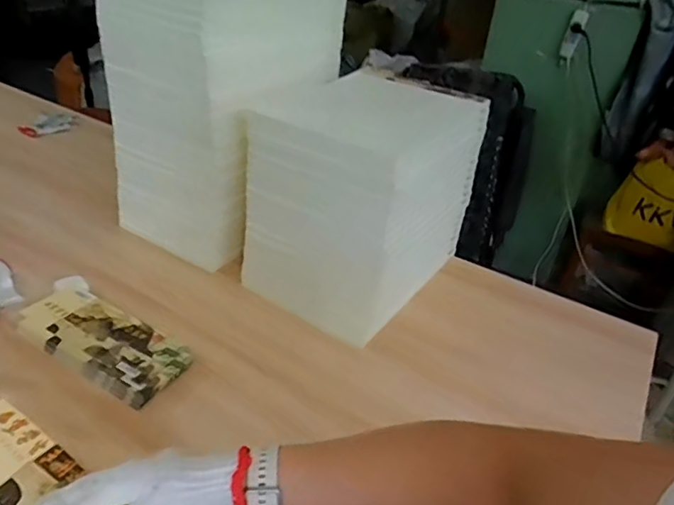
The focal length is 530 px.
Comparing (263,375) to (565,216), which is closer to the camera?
(263,375)

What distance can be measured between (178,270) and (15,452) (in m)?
0.640

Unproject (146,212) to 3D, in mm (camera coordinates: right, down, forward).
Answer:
(-363, -76, 1008)

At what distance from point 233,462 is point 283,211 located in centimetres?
50.5

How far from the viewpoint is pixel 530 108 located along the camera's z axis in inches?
80.85

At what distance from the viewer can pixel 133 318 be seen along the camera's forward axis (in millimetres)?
822

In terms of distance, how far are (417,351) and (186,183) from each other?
0.490 m

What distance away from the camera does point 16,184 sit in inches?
46.36

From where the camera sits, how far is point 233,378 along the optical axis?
770 mm

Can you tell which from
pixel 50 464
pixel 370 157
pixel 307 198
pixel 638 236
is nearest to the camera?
pixel 50 464

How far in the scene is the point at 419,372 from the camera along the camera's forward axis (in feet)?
2.704

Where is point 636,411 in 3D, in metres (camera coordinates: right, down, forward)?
(0.454, 0.241, 0.801)

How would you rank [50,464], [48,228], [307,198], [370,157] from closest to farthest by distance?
[50,464] → [370,157] → [307,198] → [48,228]

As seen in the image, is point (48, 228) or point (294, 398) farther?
point (48, 228)

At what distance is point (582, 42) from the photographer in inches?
73.35

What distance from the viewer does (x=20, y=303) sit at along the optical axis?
847 mm

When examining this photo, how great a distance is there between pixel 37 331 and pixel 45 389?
10.8 cm

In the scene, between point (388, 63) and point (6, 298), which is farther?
point (388, 63)

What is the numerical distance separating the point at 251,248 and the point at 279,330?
0.143 meters

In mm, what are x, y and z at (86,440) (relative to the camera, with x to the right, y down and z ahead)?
(-314, 236, 665)

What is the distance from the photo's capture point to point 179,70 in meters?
0.849

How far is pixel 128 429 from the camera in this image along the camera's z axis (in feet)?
2.237

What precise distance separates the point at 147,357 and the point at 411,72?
64.43 inches
